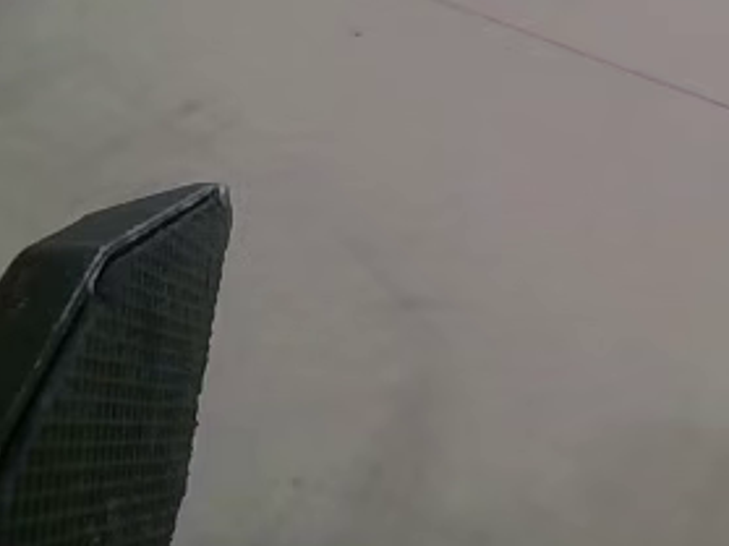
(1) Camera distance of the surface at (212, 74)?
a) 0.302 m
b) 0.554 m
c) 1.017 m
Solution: a) 0.302 m
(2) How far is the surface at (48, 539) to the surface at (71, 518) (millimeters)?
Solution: 3 mm
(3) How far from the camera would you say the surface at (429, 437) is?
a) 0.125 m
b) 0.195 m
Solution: b) 0.195 m
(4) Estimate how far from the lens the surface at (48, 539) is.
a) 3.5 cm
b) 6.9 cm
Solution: b) 6.9 cm
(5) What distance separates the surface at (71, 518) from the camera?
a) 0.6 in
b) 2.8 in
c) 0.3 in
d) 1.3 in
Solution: b) 2.8 in
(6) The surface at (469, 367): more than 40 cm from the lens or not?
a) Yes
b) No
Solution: b) No
